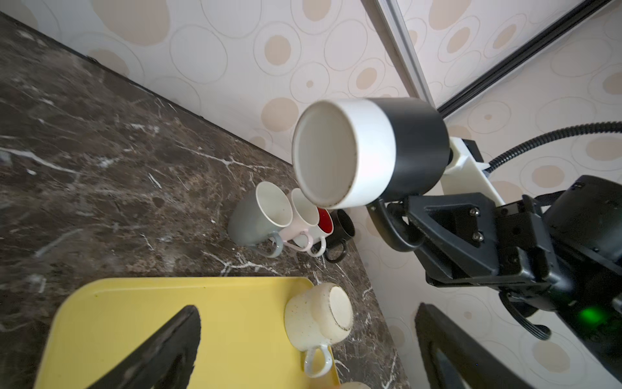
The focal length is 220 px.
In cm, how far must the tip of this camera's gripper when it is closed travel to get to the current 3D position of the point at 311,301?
29.1

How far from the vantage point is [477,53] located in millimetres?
614

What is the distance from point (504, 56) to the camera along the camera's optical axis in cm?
65.1

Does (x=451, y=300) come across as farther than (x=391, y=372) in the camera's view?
Yes

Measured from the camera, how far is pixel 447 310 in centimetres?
63.8

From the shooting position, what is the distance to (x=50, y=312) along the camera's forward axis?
0.651 ft

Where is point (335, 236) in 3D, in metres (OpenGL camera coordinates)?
(0.069, -0.098, -0.547)

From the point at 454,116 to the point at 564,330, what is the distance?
0.599 meters

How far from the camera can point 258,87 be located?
0.522 m

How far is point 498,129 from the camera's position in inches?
25.93

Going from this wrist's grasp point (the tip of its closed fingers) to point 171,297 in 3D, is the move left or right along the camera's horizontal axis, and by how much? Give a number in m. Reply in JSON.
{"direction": "left", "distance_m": 0.170}

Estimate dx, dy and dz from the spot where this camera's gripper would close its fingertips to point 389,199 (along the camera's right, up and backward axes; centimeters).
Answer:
(6.2, 4.8, -7.0)

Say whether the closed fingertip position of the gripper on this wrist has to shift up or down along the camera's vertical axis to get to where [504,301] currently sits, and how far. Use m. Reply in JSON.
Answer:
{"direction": "down", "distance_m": 0.047}

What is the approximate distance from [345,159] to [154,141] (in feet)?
1.245

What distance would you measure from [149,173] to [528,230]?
45.1 cm

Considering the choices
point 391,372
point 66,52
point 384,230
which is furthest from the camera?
point 391,372

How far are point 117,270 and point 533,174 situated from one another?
902 mm

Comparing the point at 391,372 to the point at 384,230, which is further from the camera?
the point at 391,372

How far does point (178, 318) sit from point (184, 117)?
0.469m

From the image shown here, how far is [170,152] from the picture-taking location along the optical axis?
1.260 ft

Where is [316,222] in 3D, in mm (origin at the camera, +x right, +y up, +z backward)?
(16, -52, -446)

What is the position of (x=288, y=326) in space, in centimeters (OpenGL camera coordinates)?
(-3.3, -21.0, -37.3)

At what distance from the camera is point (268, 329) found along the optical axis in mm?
351

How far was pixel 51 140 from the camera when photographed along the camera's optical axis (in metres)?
0.263

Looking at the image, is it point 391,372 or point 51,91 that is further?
point 391,372

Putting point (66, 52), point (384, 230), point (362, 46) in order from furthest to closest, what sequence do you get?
point (362, 46) > point (66, 52) > point (384, 230)

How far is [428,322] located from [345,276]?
0.567 metres
